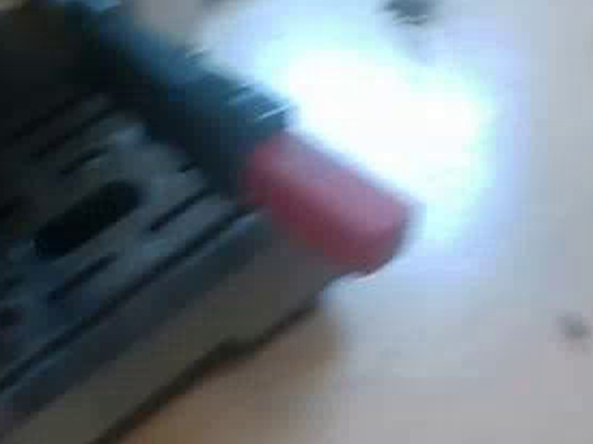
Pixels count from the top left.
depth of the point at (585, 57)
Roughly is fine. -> Depth: 0.71 m.
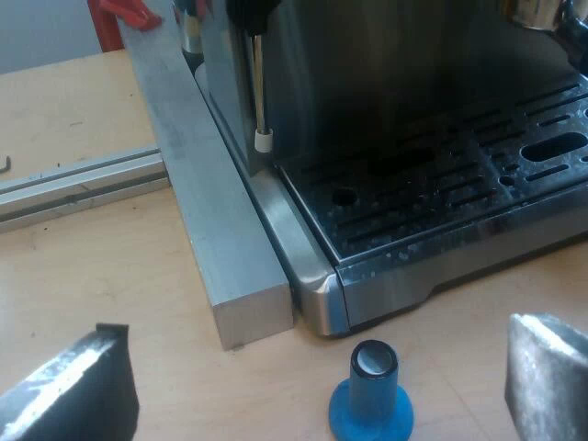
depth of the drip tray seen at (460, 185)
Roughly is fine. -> Depth: 0.40 m.
